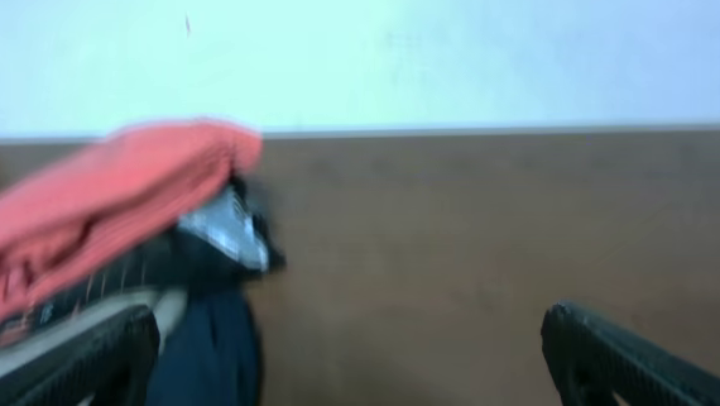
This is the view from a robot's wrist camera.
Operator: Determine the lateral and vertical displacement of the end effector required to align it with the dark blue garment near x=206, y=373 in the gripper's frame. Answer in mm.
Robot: left: 93 mm, then down: 157 mm
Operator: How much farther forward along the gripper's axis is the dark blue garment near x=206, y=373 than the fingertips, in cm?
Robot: ~11.0 cm
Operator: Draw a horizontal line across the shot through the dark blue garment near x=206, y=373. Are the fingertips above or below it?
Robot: above
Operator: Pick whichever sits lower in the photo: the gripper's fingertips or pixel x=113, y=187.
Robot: the gripper's fingertips
